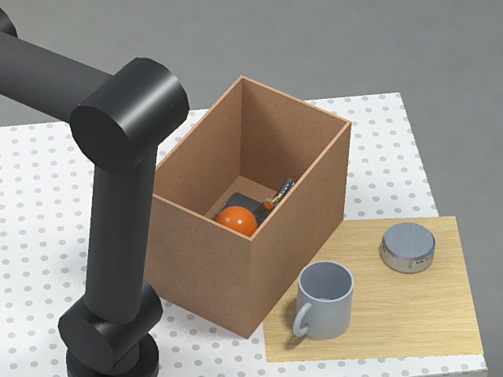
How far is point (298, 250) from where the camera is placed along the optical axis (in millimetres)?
2744

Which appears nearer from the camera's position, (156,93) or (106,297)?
(156,93)

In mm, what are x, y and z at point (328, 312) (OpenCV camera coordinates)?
(116, 186, 2658)

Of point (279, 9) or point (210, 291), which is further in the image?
point (279, 9)

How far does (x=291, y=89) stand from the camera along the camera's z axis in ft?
13.47

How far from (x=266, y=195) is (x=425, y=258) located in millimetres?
297

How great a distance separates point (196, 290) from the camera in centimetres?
269.2

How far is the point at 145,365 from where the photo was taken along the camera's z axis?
261.5 centimetres

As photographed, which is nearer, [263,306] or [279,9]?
[263,306]

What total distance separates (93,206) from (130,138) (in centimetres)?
21.1

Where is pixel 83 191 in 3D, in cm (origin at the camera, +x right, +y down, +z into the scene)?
(-27.7, 0.5, 291.7)

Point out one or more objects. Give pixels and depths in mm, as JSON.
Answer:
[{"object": "mug", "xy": [324, 300], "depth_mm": 2644}]

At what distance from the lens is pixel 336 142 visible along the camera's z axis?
2705mm

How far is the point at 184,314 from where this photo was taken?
273.3 centimetres

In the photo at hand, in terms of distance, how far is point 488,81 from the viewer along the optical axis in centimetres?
414.5

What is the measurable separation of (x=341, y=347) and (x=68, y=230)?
0.49 meters

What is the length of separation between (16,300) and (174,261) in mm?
266

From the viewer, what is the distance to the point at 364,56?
4.20 m
